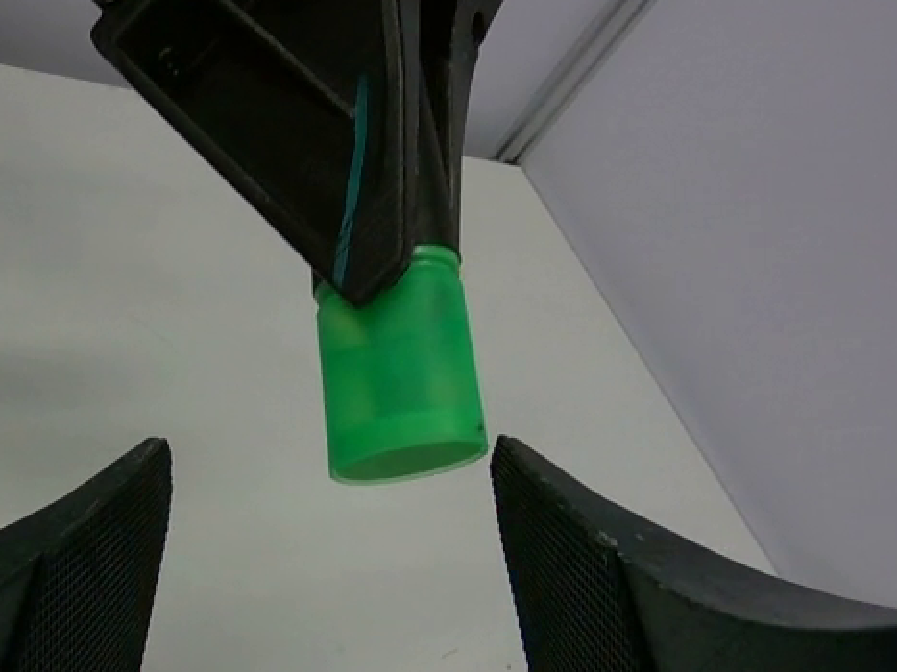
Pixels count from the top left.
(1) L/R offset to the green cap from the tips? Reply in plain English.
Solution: Roughly 0.01 m right.
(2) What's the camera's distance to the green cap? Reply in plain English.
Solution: It's 0.11 m away.
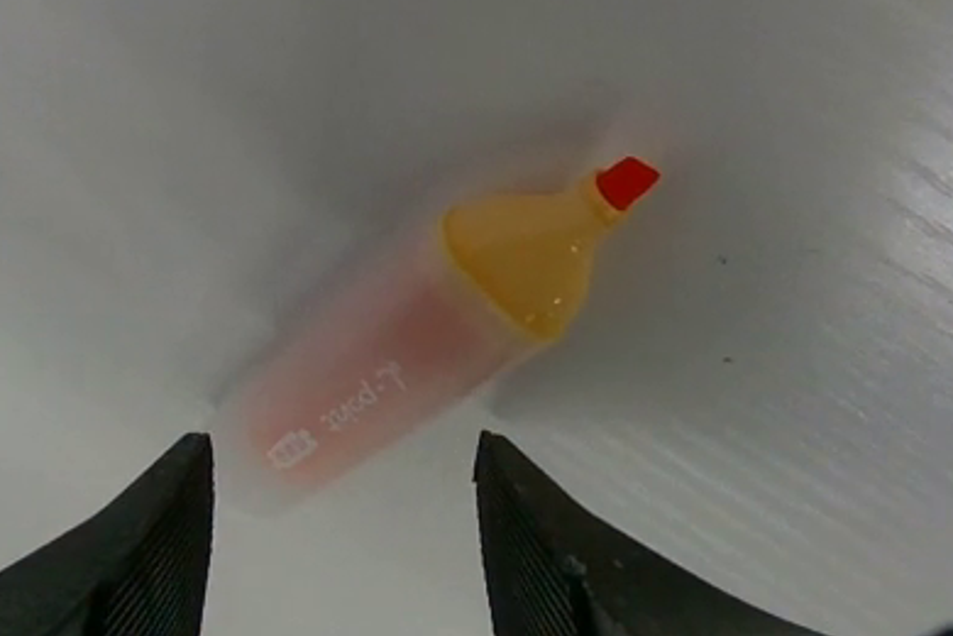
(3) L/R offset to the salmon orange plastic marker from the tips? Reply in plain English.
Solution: Roughly 0.02 m right.
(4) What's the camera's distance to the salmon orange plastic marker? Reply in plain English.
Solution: It's 0.13 m away.
